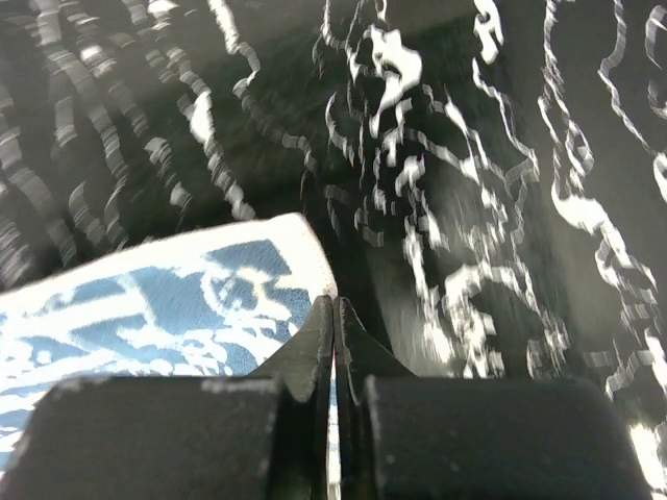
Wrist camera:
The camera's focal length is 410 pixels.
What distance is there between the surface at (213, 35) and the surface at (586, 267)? Around 27 cm.
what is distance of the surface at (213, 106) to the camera Around 26 cm.
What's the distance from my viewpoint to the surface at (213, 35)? Around 25 cm.
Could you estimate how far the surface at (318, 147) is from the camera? Around 25 cm.
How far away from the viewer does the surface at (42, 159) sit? Around 28 cm.
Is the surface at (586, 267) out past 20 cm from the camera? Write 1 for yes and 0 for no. 1
